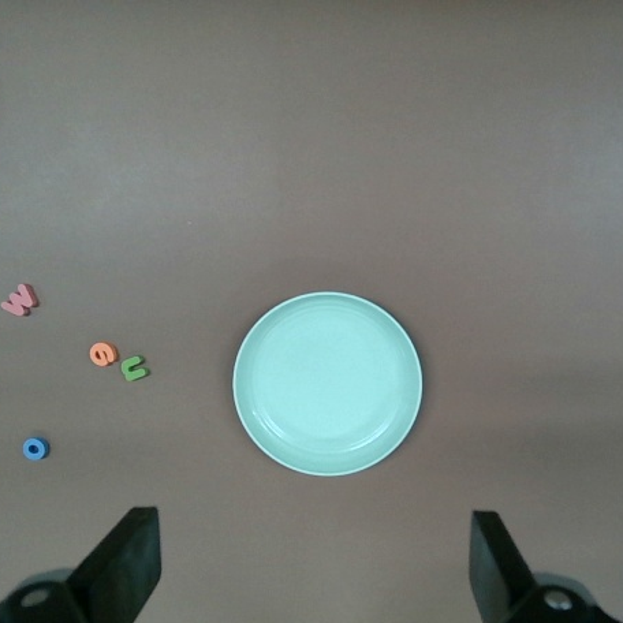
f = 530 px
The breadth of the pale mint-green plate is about 20 cm.
